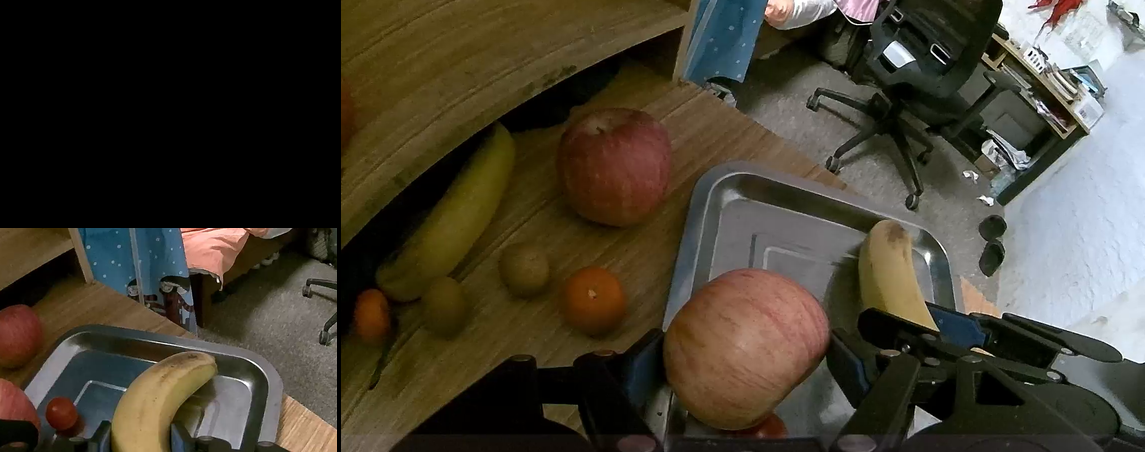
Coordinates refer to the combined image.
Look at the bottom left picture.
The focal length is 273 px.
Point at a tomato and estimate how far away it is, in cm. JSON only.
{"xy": [61, 414], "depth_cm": 18.9}
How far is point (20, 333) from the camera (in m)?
0.231
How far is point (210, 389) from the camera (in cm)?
19.8
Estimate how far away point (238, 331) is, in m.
1.214
